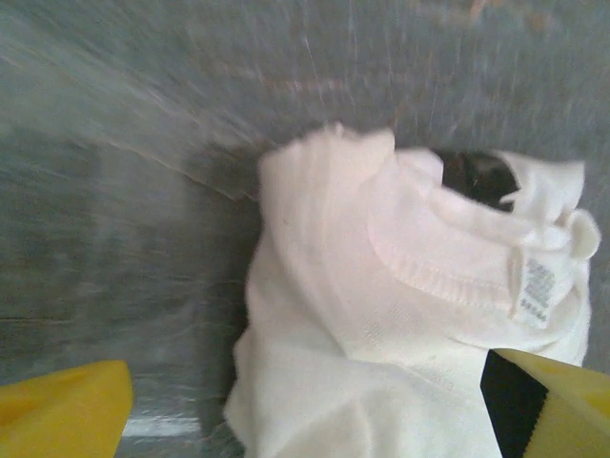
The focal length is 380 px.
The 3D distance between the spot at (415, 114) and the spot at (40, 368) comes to eighteen centimetres.
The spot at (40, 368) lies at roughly eleven centimetres from the camera.
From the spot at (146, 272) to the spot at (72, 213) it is three centimetres.
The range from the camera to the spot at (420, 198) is fourteen centimetres.
